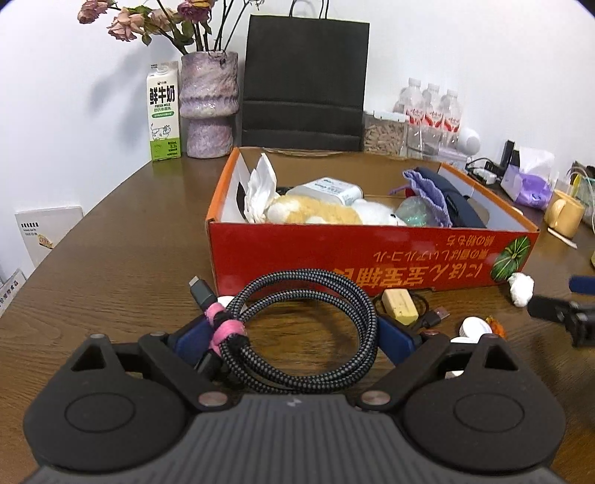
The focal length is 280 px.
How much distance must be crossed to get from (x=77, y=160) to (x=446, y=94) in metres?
1.091

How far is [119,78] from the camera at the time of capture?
0.524 metres

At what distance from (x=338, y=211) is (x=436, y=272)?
10.2 centimetres

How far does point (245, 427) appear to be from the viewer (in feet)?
0.161

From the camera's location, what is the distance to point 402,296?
0.213 meters

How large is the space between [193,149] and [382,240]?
51.7 centimetres

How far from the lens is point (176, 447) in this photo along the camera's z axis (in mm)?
40

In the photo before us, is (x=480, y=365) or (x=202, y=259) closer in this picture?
(x=480, y=365)

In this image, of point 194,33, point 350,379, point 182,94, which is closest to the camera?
point 350,379

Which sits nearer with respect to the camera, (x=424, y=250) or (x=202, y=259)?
(x=424, y=250)

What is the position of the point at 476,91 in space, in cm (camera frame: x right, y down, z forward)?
(52.7, -46.1, 58.4)

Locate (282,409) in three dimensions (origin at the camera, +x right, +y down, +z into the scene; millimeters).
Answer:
(-3, 36, 56)

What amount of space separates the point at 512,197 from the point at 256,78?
0.655 m

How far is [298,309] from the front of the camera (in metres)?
0.214

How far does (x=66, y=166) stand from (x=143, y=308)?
2.625ft

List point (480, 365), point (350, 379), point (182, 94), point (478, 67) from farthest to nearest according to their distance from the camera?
point (478, 67) → point (182, 94) → point (350, 379) → point (480, 365)

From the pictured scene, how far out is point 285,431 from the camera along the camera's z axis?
0.159ft

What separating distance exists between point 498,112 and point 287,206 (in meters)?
0.831

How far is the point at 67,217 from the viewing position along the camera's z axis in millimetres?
717

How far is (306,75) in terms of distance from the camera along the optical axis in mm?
490

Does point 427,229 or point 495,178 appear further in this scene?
point 495,178

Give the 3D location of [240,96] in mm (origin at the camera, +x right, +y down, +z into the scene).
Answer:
(-124, -346, 554)

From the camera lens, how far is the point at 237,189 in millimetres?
277
